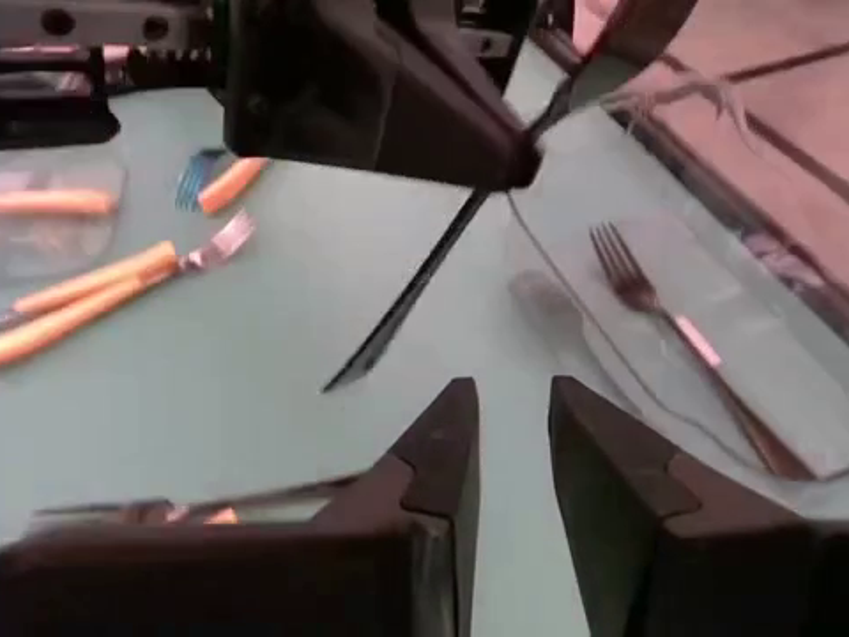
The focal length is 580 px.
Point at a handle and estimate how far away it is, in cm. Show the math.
Pixel: (158, 257)
Opposite edges: (13, 309), (176, 251)
Size in the image = sqrt((176 - 13)^2 + (309 - 251)^2) = 173 px
True size ≈ 11.7 cm
Depth = focal length * true size / size in the image = 580 * 11.7 / 173 = 39.2 cm
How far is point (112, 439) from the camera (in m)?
0.344
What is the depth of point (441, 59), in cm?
14.7
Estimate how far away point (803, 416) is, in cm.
32.9
